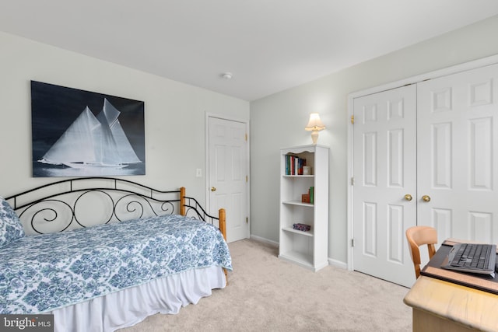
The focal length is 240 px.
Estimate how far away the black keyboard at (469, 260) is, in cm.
107.7
